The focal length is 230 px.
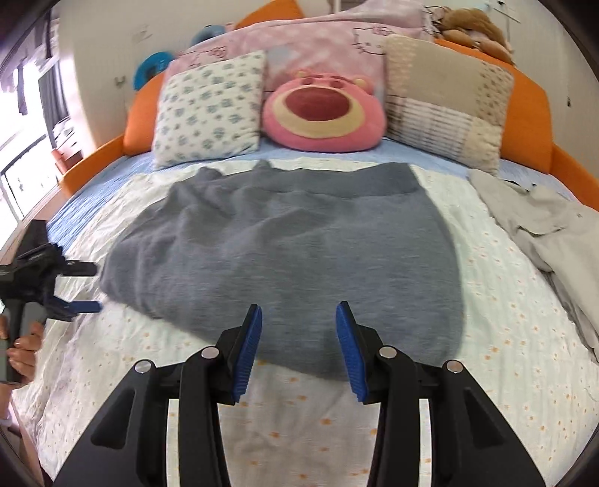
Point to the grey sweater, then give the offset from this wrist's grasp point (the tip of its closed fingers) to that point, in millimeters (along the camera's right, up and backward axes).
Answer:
(285, 258), offset (-15, 28, -79)

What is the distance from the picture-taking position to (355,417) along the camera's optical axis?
0.13 meters

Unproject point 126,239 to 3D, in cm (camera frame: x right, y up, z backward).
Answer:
(-24.3, 1.4, -25.6)

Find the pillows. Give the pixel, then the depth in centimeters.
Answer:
(210, 108), 55.1 centimeters

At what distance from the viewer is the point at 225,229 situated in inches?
10.55

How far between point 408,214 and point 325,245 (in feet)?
0.42

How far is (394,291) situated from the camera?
6.95 inches

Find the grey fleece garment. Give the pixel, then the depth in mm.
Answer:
(300, 247), 216 mm

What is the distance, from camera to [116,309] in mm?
222

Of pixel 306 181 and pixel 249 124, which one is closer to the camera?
pixel 306 181

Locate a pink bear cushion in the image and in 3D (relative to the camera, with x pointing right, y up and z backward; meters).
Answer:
(322, 108), at (0.055, 0.349, -0.495)

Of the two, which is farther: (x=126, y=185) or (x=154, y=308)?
(x=126, y=185)

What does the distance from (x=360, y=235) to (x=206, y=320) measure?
17.0cm

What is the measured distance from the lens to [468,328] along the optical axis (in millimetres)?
172

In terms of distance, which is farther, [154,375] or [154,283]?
[154,283]

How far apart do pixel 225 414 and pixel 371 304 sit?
5.75 inches

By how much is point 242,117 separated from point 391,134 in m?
0.44

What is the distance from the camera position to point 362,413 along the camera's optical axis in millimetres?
136

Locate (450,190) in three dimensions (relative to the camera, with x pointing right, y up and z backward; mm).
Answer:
(301, 120, -382)

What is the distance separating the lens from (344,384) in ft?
0.51

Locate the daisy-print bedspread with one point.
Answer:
(498, 300)

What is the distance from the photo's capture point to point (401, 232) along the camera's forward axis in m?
0.23
